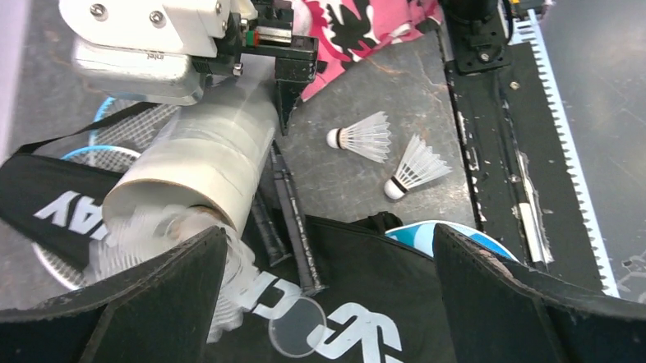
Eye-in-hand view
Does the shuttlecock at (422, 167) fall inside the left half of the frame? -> No
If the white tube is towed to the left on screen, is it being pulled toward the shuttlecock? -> No
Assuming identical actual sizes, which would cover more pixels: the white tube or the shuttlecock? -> The white tube
